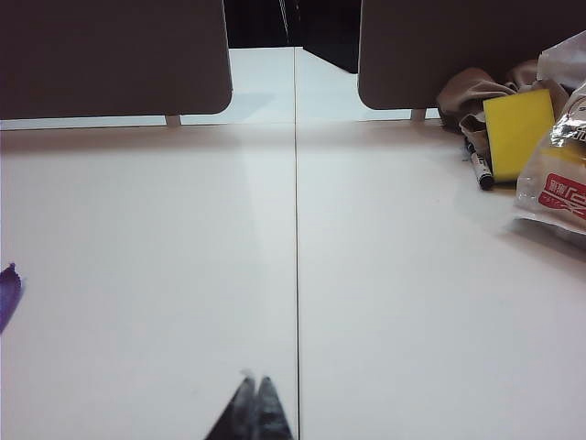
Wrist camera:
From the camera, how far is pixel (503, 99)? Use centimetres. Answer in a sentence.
The range from the camera to pixel (503, 99) is 49.2 centimetres.

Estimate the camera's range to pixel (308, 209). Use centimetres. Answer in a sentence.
From where the picture was taken, pixel (308, 209) is about 44.6 centimetres away.

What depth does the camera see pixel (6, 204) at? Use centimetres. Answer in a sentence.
Along the camera's viewing axis, pixel (6, 204) is 46.6 centimetres out.

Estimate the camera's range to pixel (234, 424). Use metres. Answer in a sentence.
Pixel (234, 424) sits 0.080 metres from the camera.

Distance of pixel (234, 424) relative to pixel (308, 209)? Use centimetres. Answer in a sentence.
Going straight from pixel (308, 209) to pixel (234, 424) covers 37.0 centimetres.

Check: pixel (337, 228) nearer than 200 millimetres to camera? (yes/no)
no

